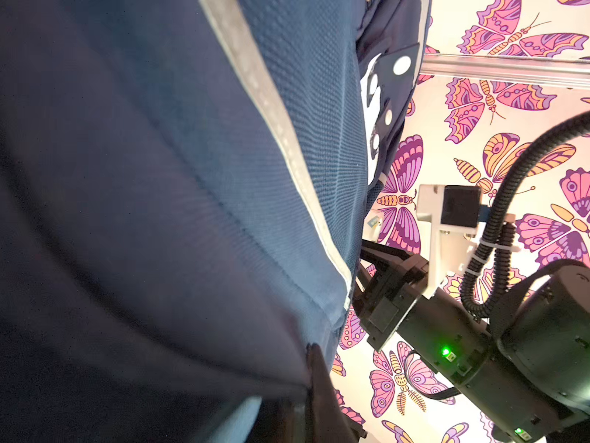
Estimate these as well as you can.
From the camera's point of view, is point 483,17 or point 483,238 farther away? point 483,17
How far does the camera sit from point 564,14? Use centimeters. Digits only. 42.8
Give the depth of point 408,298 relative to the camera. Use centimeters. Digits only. 21.1
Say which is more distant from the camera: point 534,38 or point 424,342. point 534,38
